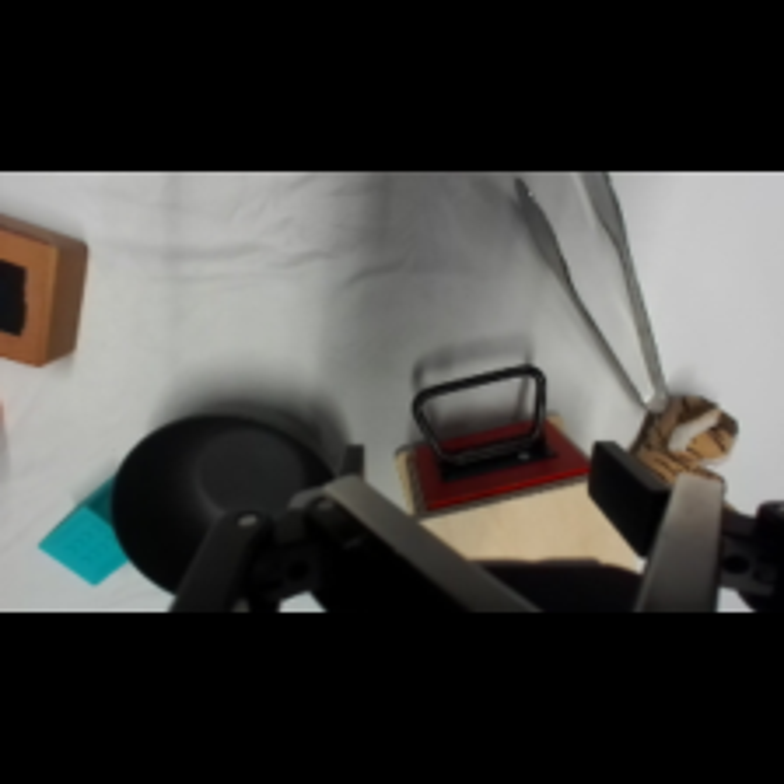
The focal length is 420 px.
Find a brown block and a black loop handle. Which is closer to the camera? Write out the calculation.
Brown block: pixel (43, 274), depth ~ 28.1 cm
Black loop handle: pixel (523, 446), depth ~ 33.6 cm
Depths: 28.1 < 33.6
Answer: brown block
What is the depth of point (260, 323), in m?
0.34
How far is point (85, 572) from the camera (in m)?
0.34
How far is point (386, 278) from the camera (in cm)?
33.8
